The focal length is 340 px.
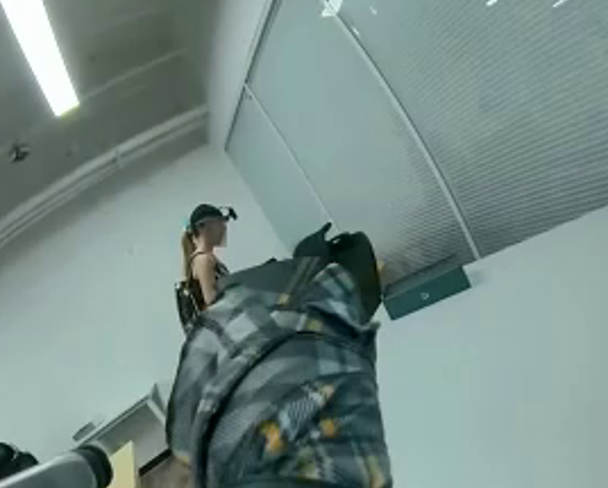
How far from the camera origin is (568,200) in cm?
112.4

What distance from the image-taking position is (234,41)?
2.337 m

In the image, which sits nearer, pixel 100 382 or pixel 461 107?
pixel 461 107

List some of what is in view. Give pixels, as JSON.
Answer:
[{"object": "folded umbrella", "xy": [286, 386]}]

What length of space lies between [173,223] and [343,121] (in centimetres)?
201.2

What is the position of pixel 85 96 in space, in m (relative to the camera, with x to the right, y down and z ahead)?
(-1.552, -1.143, 2.279)

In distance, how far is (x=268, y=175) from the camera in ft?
9.893

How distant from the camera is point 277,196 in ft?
10.097

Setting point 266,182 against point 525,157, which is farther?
point 266,182

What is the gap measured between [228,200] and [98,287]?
4.890 feet

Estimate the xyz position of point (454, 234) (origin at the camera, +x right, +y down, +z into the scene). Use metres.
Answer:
(0.755, -0.066, 1.682)

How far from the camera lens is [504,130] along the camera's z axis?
1.233 m

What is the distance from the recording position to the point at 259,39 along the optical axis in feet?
7.037

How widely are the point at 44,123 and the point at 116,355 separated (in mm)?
2049

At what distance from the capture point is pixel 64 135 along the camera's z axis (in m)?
2.930

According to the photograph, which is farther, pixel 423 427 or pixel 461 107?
pixel 461 107

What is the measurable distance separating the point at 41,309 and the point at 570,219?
3819 mm

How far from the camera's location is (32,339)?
2606 mm
